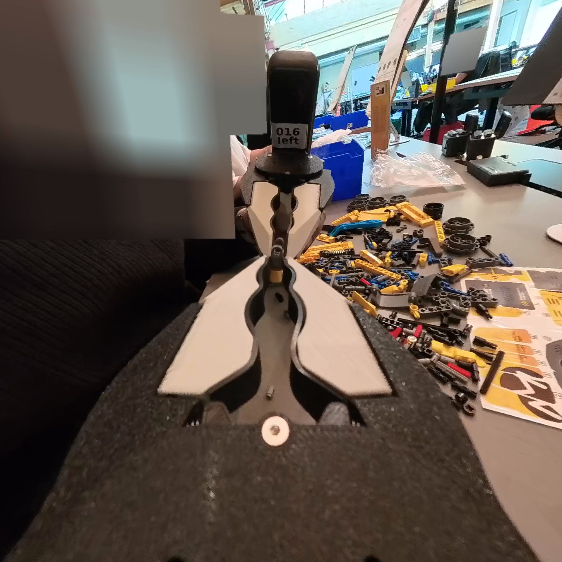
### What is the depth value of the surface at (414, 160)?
58.3 cm

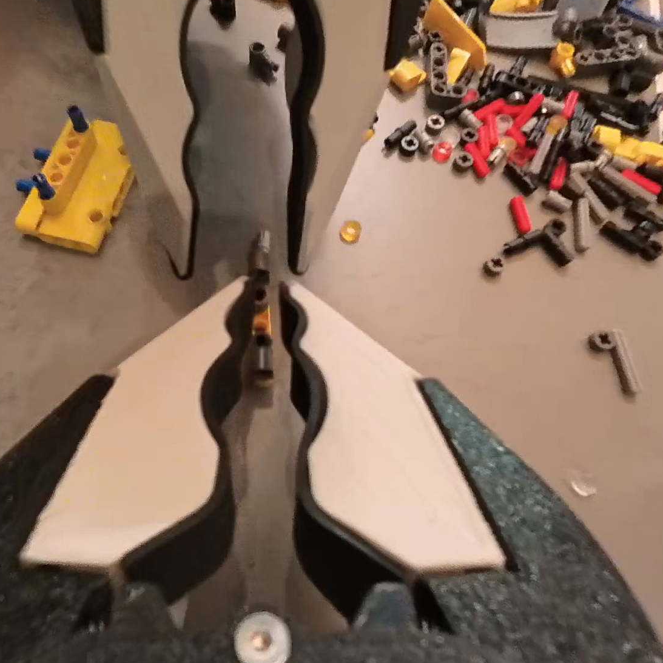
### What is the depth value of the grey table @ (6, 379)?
15.3 cm

